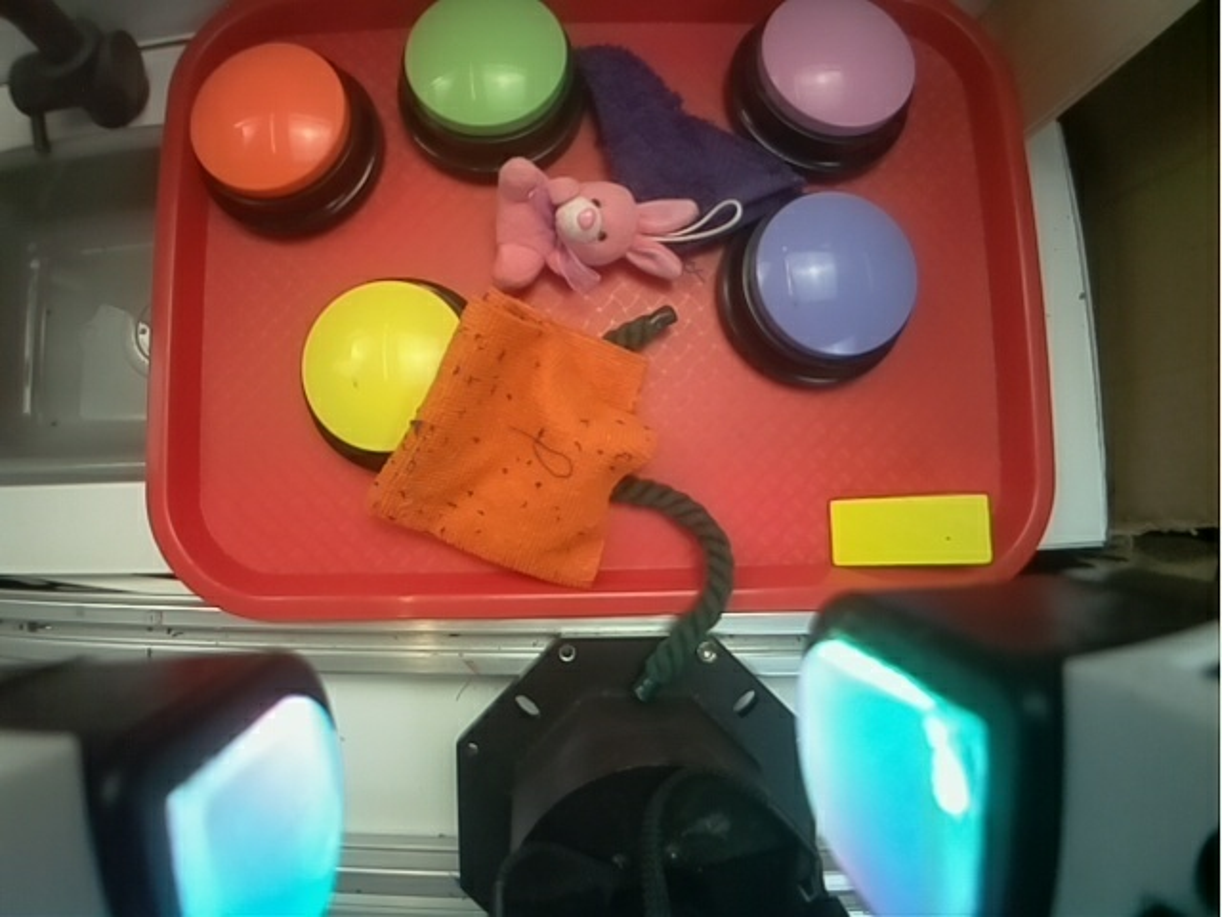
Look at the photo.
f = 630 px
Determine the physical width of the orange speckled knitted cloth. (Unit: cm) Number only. 8.1
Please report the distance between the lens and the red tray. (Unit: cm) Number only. 28.1
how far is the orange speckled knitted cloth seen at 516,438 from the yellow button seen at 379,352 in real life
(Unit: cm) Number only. 6.5
